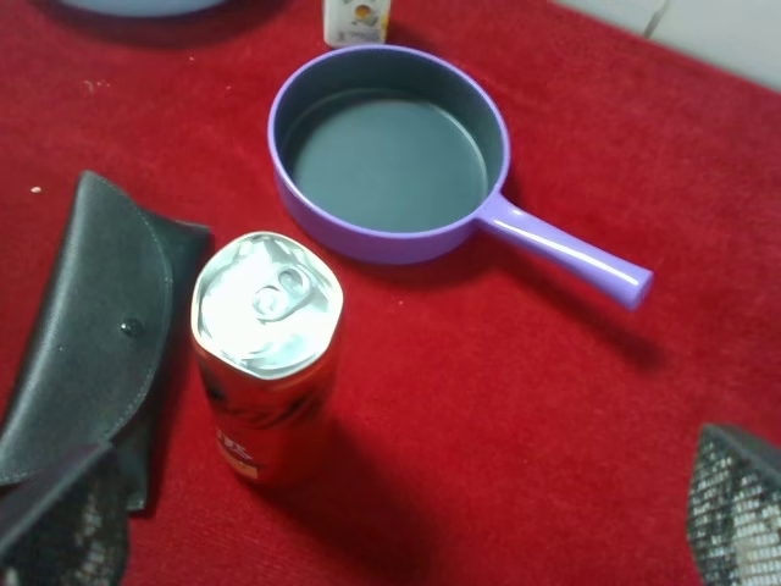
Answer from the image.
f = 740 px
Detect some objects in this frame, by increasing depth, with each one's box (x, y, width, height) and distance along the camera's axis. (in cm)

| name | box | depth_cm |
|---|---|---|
| red soda can | [192, 232, 151, 251] | 25.4 |
| black leather glasses case | [0, 171, 211, 339] | 37.5 |
| purple toy frying pan | [267, 45, 385, 264] | 48.0 |

